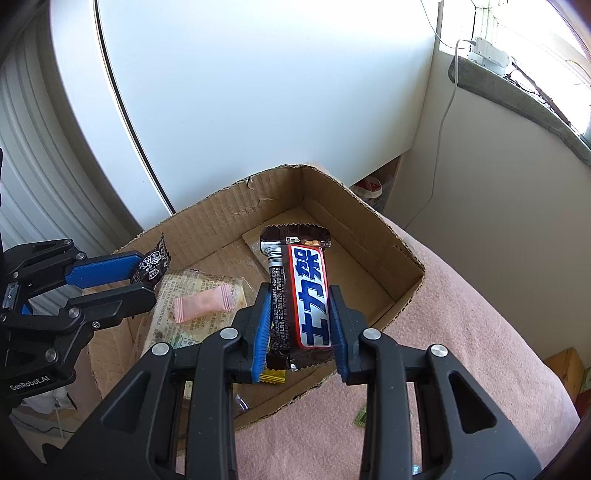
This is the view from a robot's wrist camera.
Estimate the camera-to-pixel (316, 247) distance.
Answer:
4.9 inches, roughly.
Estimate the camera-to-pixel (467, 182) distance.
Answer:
18.2 inches, roughly.
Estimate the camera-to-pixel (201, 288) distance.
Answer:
6.5 inches, roughly.
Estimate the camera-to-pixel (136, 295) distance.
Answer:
3.7 inches, roughly.
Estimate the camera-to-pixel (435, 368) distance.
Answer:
2.2 inches, roughly.
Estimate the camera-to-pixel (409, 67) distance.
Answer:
13.3 inches, roughly.
